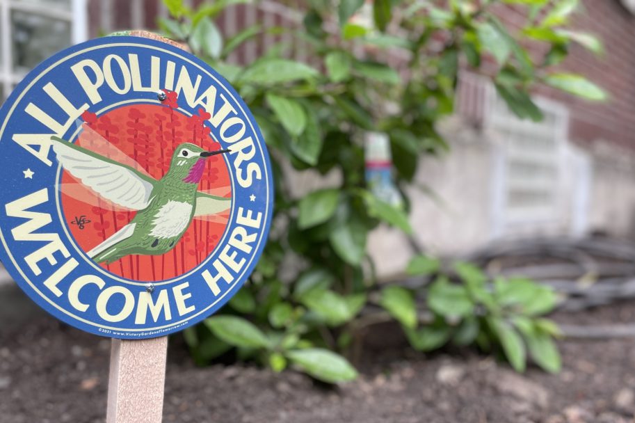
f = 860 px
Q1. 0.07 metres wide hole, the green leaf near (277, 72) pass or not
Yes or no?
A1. yes

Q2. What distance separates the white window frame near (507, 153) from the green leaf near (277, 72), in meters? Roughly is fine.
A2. 2.1 metres

